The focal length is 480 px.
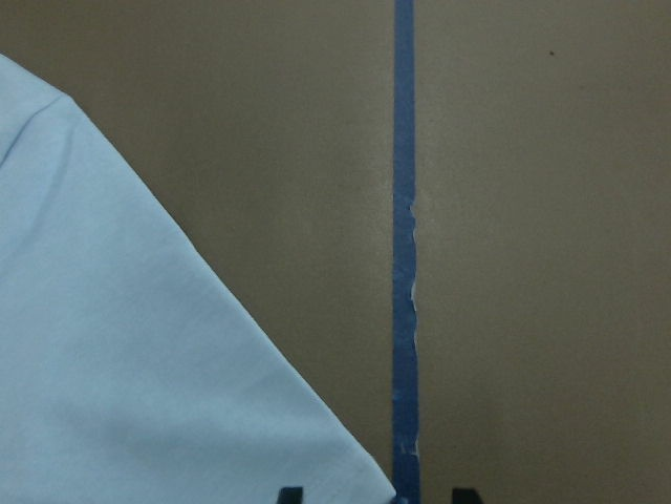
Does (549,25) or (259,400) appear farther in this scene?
(549,25)

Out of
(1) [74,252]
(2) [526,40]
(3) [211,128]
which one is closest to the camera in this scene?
(1) [74,252]

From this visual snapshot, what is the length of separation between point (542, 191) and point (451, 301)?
0.069m

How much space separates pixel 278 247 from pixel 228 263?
0.023 meters

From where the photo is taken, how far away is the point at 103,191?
0.724 feet

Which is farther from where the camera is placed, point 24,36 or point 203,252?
point 24,36

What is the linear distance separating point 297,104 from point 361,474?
16.7 cm

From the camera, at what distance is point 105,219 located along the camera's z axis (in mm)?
216

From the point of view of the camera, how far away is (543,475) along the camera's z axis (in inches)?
7.04

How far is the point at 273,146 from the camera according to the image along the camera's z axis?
0.230 metres

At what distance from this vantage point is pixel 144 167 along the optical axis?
0.225 meters

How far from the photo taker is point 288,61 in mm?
248

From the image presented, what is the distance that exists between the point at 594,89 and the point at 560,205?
7.0 centimetres

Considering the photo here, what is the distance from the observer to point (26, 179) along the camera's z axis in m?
0.223

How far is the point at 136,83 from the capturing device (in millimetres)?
243

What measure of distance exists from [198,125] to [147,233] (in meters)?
0.059

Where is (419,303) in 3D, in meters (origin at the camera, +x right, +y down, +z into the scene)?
(0.035, 0.022, 0.202)

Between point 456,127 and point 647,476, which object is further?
point 456,127

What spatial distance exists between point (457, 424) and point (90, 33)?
0.858ft

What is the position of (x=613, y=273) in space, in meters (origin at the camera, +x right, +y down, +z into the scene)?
(0.119, 0.010, 0.207)

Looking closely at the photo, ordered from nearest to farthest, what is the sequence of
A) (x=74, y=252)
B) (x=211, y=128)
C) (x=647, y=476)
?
1. (x=647, y=476)
2. (x=74, y=252)
3. (x=211, y=128)

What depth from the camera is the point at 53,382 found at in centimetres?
19.0

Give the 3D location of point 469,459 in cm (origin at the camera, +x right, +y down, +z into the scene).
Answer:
(4.9, 7.8, 18.1)
